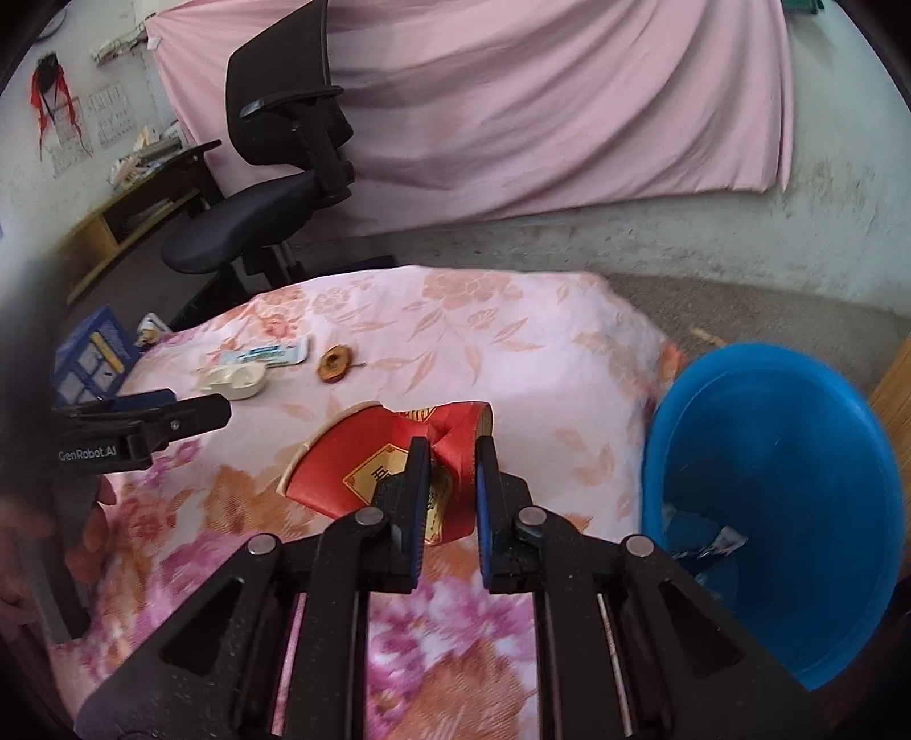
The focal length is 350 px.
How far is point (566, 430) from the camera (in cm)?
15.6
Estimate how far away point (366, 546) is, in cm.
7.1
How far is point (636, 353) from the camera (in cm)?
22.5
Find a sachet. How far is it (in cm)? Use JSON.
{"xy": [268, 353], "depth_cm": 24.4}
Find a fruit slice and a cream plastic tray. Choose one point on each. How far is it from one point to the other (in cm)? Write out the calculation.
Fruit slice: at (333, 365), depth ≈ 22.7 cm
Cream plastic tray: at (237, 379), depth ≈ 21.3 cm
Gap in the image plane ≈ 7.2 cm
Depth gap = 22.7 - 21.3 = 1.4 cm
Total distance = √(gap in the image plane² + depth gap²) = √(7.2² + 1.4²) = 7.3 cm
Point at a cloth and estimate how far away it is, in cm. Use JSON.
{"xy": [541, 353], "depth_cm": 19.6}
